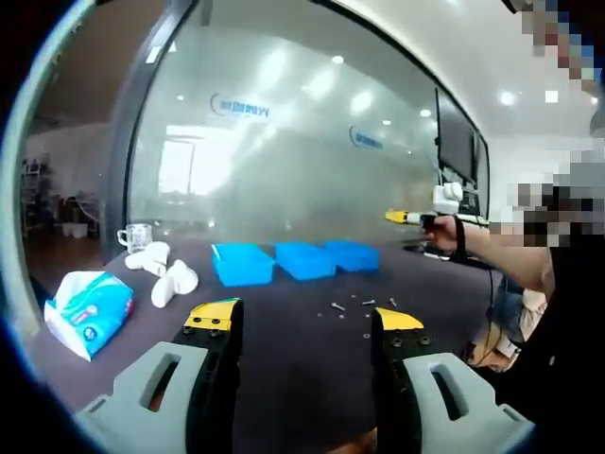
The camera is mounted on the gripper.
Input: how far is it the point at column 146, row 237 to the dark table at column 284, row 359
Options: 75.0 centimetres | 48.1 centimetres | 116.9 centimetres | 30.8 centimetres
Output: 48.1 centimetres
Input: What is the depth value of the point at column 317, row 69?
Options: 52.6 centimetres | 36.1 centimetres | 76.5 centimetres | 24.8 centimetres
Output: 76.5 centimetres
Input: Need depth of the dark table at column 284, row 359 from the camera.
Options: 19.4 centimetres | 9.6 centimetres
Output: 19.4 centimetres
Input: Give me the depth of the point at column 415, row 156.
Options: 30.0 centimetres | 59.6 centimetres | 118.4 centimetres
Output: 118.4 centimetres
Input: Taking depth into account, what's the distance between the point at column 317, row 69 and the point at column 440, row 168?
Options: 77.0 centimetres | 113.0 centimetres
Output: 77.0 centimetres
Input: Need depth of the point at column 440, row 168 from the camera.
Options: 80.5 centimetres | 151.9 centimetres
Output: 80.5 centimetres
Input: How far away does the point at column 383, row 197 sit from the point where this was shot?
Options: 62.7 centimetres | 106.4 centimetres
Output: 106.4 centimetres
